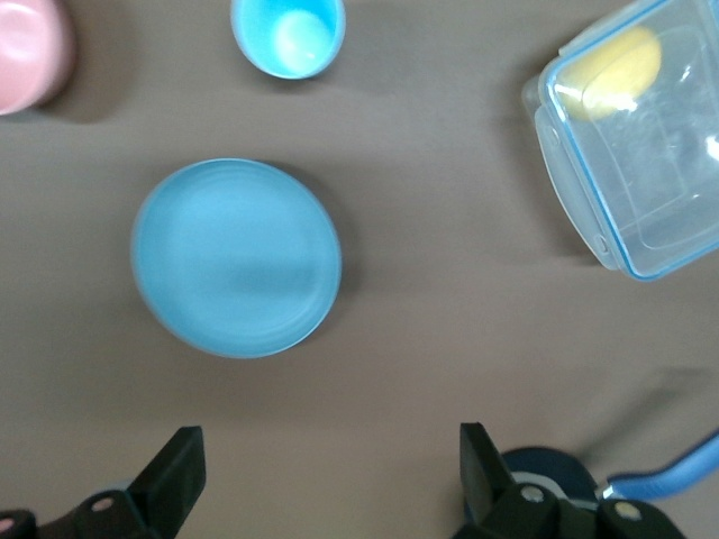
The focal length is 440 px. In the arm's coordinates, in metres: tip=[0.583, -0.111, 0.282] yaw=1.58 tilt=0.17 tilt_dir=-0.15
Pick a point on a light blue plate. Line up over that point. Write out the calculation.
Light blue plate: pixel (238, 258)
Spot straight below the gripper: (356, 249)
Error right in the picture ≈ -0.118 m
Error up in the picture ≈ -0.007 m
Picture right, in the arm's axes = (cos(yaw), sin(yaw)) = (cos(1.58), sin(1.58)) = (-0.009, 1.000)
Picture up, in the arm's axes = (-sin(yaw), cos(yaw)) = (-1.000, -0.009)
Move = error right × picture right + error up × picture up = -0.118 × (-0.009, 1.000) + (-0.007) × (-1.000, -0.009) = (0.008, -0.118) m
New position = tip + move = (0.583, -0.111) + (0.008, -0.118) = (0.591, -0.229) m
Length of the move = √(0.008² + (-0.118)²) = 0.118 m
Lined up to begin with (within 0.02 m)? 0.118 ≥ 0.02, so no
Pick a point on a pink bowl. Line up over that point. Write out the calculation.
Pink bowl: pixel (36, 30)
Spot straight below the gripper: (356, 249)
Error right in the picture ≈ -0.268 m
Error up in the picture ≈ 0.200 m
Picture right, in the arm's axes = (cos(yaw), sin(yaw)) = (cos(1.58), sin(1.58)) = (-0.009, 1.000)
Picture up, in the arm's axes = (-sin(yaw), cos(yaw)) = (-1.000, -0.009)
Move = error right × picture right + error up × picture up = -0.268 × (-0.009, 1.000) + 0.200 × (-1.000, -0.009) = (-0.198, -0.270) m
New position = tip + move = (0.583, -0.111) + (-0.198, -0.270) = (0.385, -0.381) m
Length of the move = √((-0.198)² + (-0.270)²) = 0.335 m
Lined up to begin with (within 0.02 m)? 0.335 ≥ 0.02, so no
